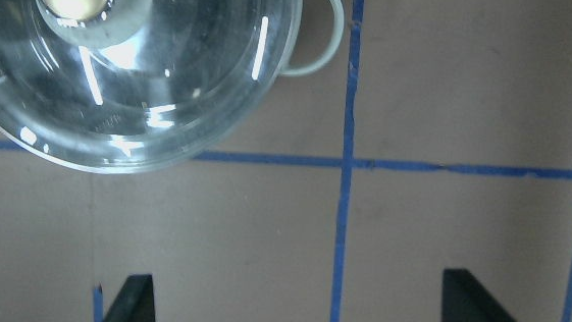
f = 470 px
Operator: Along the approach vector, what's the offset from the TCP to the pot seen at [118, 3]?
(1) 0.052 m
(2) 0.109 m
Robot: (2)
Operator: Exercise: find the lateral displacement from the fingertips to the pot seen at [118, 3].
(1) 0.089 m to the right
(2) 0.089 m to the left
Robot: (2)
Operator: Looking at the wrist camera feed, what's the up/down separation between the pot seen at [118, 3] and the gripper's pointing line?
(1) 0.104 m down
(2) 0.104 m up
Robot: (2)
